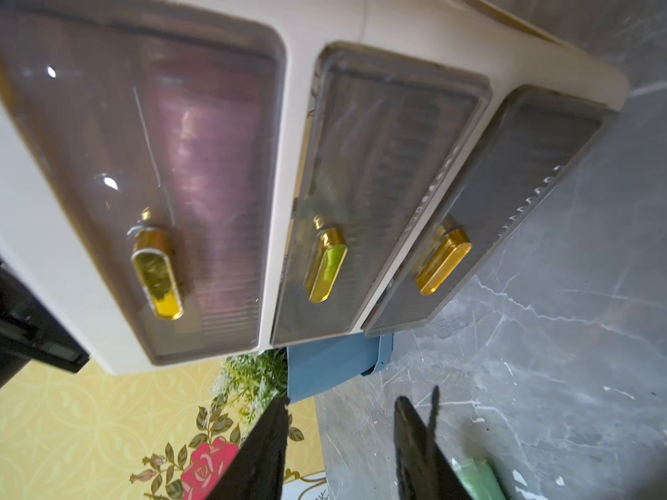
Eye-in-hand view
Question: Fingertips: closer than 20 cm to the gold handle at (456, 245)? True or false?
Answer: True.

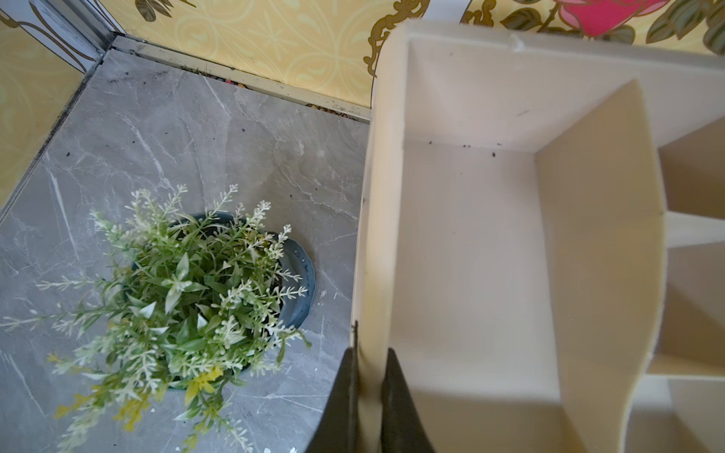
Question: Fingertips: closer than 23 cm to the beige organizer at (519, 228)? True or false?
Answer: True.

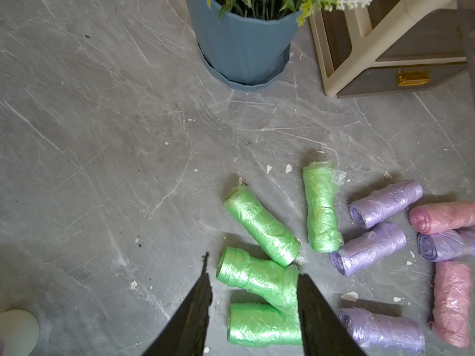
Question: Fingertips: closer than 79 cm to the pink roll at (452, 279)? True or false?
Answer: True.

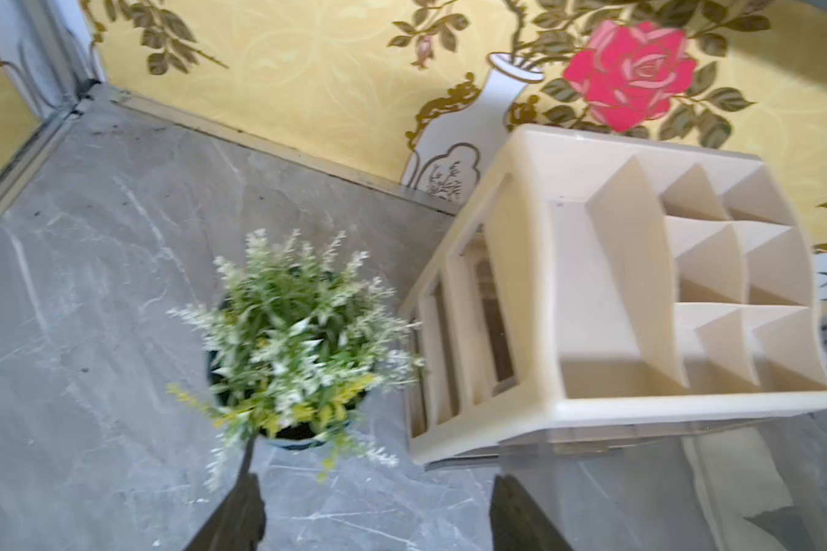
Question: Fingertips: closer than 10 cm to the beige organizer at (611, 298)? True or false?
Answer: False.

